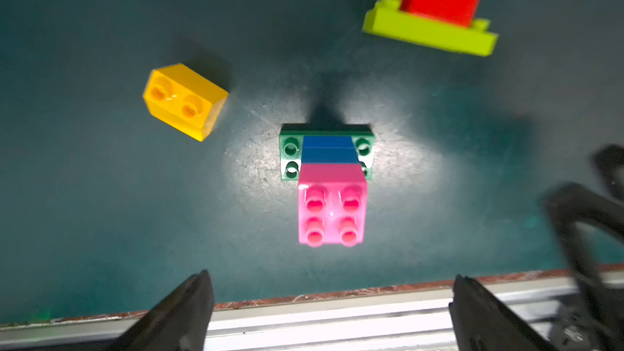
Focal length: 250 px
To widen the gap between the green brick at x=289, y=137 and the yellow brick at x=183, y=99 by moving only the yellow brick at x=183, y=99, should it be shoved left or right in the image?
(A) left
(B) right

A

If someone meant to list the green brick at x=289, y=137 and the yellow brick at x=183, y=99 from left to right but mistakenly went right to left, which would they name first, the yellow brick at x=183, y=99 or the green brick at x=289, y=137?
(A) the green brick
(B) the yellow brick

A

